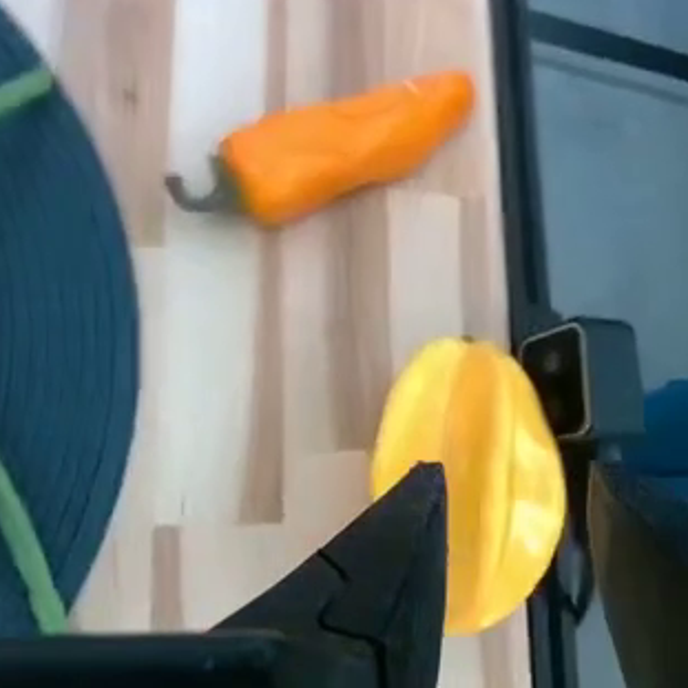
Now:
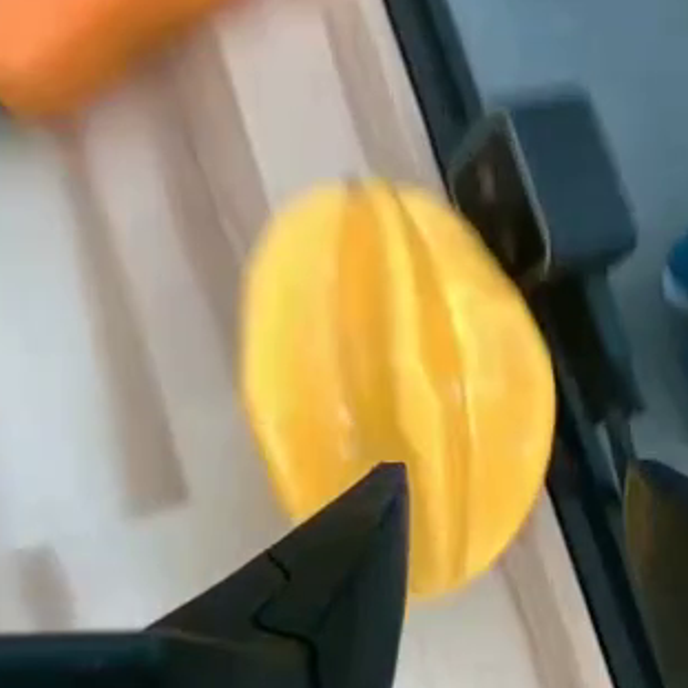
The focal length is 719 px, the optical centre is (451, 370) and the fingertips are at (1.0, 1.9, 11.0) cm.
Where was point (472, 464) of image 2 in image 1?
[508, 555]
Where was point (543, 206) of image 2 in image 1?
[590, 393]
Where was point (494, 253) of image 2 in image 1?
[546, 414]
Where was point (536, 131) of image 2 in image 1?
[598, 340]
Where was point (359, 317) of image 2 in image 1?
[463, 433]
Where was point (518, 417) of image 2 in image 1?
[540, 531]
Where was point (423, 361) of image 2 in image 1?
[504, 477]
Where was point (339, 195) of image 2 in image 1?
[459, 339]
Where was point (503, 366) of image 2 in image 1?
[540, 495]
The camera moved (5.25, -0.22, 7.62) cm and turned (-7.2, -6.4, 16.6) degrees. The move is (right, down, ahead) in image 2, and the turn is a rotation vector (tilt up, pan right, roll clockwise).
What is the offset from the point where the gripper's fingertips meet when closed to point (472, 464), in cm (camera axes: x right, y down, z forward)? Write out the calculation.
In image 1: (508, 555)
Lens distortion: small
Without the rotation = (508, 555) rotated by (7.2, 6.4, -16.6) degrees = (624, 430)
Disparity in x = 624 - 472 = 152 px
Pixels from centre = 624 - 451 = 173 px
Depth = (focal length * move right - pixels from centre * move ahead) / disparity = (719 * 5.25 - 173 * 7.62) / 152 = (3774.75 - 1318.26) / 152 = 2456.49 / 152 = 16.2 cm
Right of the camera = (x - centre x) * depth / focal length = (472 - 451) * 16.2 / 719 = 0.5 cm
Down from the camera = (y - centre y) * depth / focal length = (464 - 370) * 16.2 / 719 = 2.1 cm
From the fingertips = (right, down, depth) - fingertips = (0.5, 2.1, 16.2) - (1.0, 1.9, 11.0) = (-0.5, 0.2, 5.2) cm
Would the fingertips close on that exact spot? no
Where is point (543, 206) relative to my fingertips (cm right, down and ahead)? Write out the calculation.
In image 1: (590, 393)
Lens distortion: small
Without the rotation = (590, 393) rotated by (7.2, 6.4, -16.6) degrees = (663, 249)
Disparity in x = 663 - 543 = 120 px
Pixels from centre = 663 - 451 = 212 px
Depth = (focal length * move right - pixels from centre * move ahead) / disparity = (719 * 5.25 - 212 * 7.62) / 120 = (3774.75 - 1615.44) / 120 = 2159.31 / 120 = 18.0 cm
Right of the camera = (x - centre x) * depth / focal length = (543 - 451) * 18.0 / 719 = 2.3 cm
Down from the camera = (y - centre y) * depth / focal length = (206 - 370) * 18.0 / 719 = -4.1 cm
From the fingertips = (right, down, depth) - fingertips = (2.3, -4.1, 18.0) - (1.0, 1.9, 11.0) = (1.3, -6.0, 7.0) cm
Would the fingertips close on that exact spot? no
